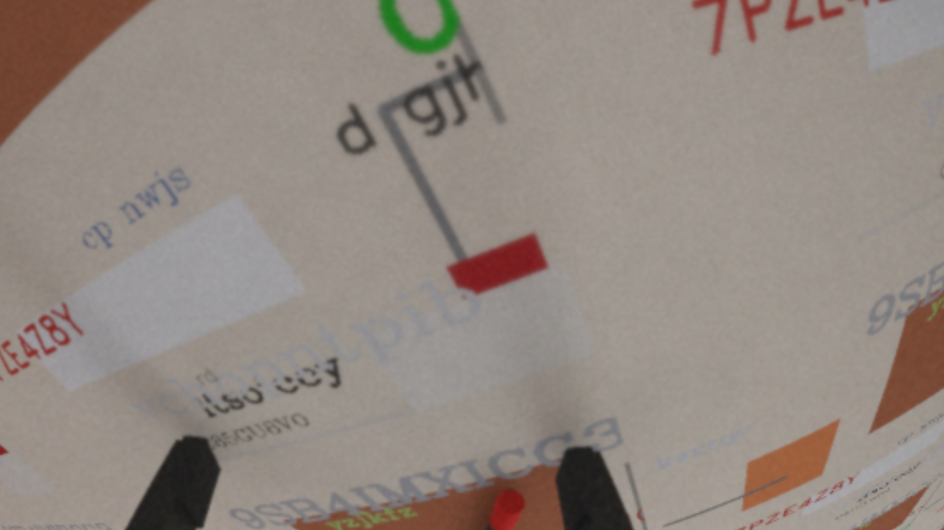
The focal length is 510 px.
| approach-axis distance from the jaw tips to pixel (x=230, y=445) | 0.5 cm |
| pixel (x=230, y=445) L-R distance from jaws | Left 4.3 cm |
